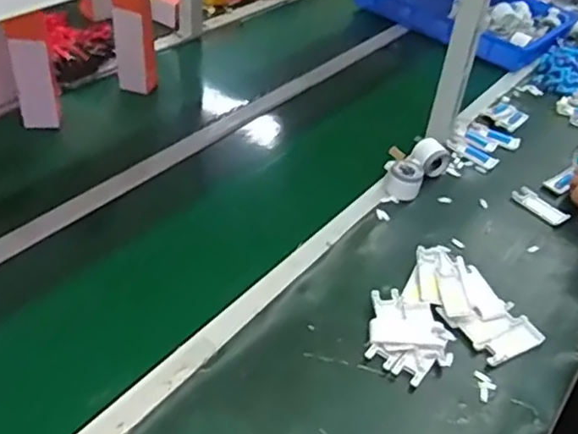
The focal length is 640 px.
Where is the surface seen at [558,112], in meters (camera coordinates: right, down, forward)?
(0.613, -0.237, 1.432)

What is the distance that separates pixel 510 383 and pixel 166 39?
1.108 m

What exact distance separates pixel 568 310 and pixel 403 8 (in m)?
1.119

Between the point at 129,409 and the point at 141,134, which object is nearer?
the point at 129,409

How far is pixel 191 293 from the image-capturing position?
88.6 cm

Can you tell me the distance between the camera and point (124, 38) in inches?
51.08

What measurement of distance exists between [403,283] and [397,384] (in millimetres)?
176

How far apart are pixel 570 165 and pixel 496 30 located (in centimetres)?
59.2

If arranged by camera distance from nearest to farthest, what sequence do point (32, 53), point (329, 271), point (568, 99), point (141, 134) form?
point (329, 271), point (32, 53), point (141, 134), point (568, 99)

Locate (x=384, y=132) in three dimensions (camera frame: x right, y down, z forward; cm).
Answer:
(19.3, -17.0, 127.9)

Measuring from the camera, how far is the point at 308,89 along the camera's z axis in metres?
1.400

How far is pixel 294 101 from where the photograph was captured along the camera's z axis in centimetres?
135.7

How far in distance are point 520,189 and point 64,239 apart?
809 millimetres

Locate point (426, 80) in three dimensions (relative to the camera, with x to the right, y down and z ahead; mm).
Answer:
(310, -308, 1433)

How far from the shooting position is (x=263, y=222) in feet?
3.405

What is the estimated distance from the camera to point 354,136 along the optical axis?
1266 mm

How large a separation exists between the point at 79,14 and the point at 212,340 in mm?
1059

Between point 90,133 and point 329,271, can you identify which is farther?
point 90,133

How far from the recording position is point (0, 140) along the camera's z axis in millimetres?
1179

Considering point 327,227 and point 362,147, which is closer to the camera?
point 327,227

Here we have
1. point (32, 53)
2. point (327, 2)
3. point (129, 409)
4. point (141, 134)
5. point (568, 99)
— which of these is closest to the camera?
point (129, 409)

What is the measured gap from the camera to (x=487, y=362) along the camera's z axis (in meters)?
0.866

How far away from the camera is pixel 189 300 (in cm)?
87.9
